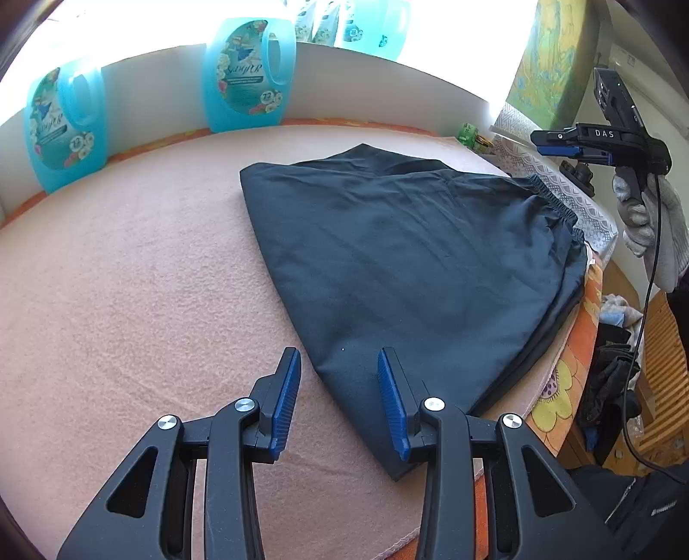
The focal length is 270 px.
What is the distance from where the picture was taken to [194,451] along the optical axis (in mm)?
61

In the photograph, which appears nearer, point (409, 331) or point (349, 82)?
point (409, 331)

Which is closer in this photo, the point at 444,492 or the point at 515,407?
the point at 444,492

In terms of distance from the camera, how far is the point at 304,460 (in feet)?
0.326

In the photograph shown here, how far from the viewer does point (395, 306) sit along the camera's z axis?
16.3cm

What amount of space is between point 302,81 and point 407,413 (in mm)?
624

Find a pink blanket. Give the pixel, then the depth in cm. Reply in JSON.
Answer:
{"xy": [129, 302], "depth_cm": 13.5}

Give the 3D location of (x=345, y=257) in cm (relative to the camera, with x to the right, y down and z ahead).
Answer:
(0.4, -1.9, 18.1)

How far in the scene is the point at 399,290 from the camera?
172 mm

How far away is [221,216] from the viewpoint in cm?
20.9

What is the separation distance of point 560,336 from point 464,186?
20.9 cm

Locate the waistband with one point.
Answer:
[556, 203]

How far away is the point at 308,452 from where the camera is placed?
10.3 cm

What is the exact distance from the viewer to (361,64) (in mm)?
470

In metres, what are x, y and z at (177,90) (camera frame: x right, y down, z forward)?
(-0.308, -0.369, 0.327)

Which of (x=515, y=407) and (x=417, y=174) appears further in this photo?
(x=417, y=174)

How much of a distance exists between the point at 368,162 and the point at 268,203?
0.504 ft

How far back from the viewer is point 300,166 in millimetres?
271

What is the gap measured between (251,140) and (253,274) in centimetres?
29.2
